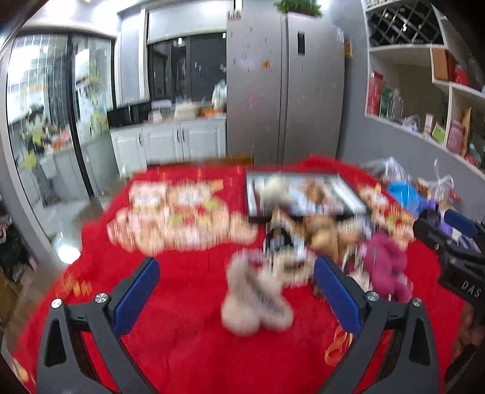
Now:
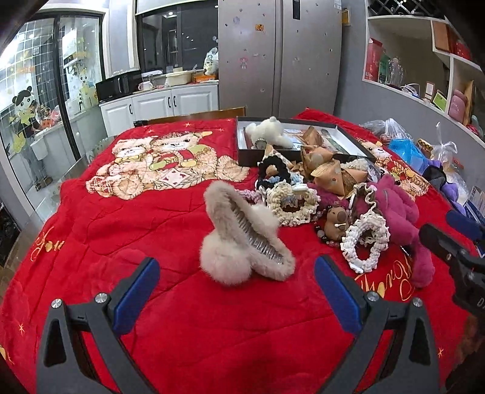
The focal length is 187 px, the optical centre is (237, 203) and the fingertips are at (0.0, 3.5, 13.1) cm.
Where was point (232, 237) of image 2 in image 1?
[247, 301]
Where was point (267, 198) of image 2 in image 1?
[273, 263]
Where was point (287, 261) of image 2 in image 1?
[287, 316]
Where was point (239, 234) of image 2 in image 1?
[251, 300]
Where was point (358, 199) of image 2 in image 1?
[349, 263]
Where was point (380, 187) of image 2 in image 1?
[370, 246]
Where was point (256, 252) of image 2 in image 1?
[263, 311]
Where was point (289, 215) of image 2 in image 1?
[290, 278]
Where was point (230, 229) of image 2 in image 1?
[245, 296]
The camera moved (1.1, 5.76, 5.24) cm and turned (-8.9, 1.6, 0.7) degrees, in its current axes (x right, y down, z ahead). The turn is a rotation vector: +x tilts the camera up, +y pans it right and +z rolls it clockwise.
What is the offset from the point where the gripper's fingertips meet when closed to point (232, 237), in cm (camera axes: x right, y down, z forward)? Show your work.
Match in image 1: (247, 301)
Lens distortion: too large to triangulate
Depth ≈ 16.2 cm
Right of the camera = (x − centre x) × depth ÷ focal length = (232 − 237) × 16.2 ÷ 187 = -0.4 cm
Down from the camera = (y − centre y) × depth ÷ focal length = (237 − 203) × 16.2 ÷ 187 = 2.9 cm
From the fingertips = (right, down, depth) − fingertips = (-0.4, 2.9, 16.2) − (0.0, 3.5, 13.1) = (-0.4, -0.6, 3.1) cm
Would closing now pinch that exact spot? no
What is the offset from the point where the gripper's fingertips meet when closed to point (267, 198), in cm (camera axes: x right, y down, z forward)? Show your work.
Match in image 1: (273, 263)
Lens distortion: too large to triangulate
Depth ≈ 23.7 cm
Right of the camera = (x − centre x) × depth ÷ focal length = (267 − 237) × 23.7 ÷ 187 = 3.8 cm
Down from the camera = (y − centre y) × depth ÷ focal length = (198 − 203) × 23.7 ÷ 187 = -0.6 cm
From the fingertips = (right, down, depth) − fingertips = (3.8, -0.6, 23.7) − (0.0, 3.5, 13.1) = (3.8, -4.1, 10.6) cm
Would closing now pinch that exact spot? no
